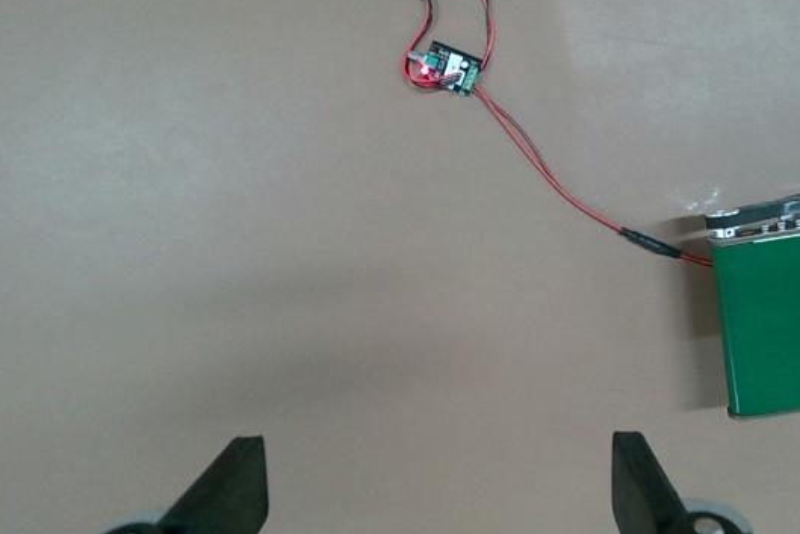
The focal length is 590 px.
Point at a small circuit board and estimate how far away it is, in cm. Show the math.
Pixel: (446, 61)
Endpoints: (424, 57), (476, 79)
Span in pixels = sqrt((476 - 424)^2 + (79 - 57)^2) = 56 px
Actual span ≈ 5.0 cm
Distance = focal length * actual span / span in pixels = 590 * 5.0 / 56 = 52.7 cm
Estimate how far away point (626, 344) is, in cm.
56.2
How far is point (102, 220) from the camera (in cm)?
56.1
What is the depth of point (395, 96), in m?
0.540
